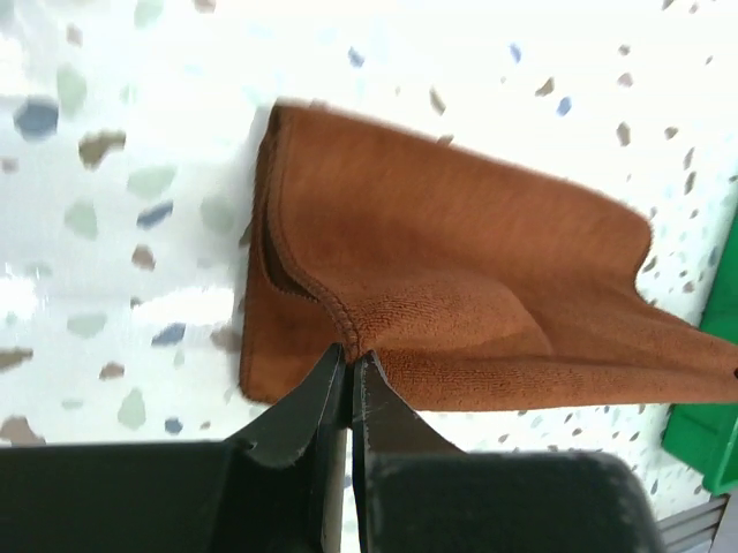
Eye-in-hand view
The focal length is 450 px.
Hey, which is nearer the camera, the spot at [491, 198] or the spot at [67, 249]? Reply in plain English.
The spot at [491, 198] and the spot at [67, 249] differ in depth, and the closer of them is the spot at [67, 249].
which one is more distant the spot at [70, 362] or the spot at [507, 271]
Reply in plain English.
Out of the spot at [70, 362] and the spot at [507, 271], the one further from the camera is the spot at [507, 271].
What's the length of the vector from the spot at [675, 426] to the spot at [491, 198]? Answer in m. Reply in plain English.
The segment joining the spot at [675, 426] and the spot at [491, 198] has a length of 0.389 meters.
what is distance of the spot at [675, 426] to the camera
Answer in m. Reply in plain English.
From the lens, the spot at [675, 426] is about 0.485 meters away.
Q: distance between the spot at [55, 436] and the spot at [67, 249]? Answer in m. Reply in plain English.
The real-world distance between the spot at [55, 436] and the spot at [67, 249] is approximately 0.087 meters.
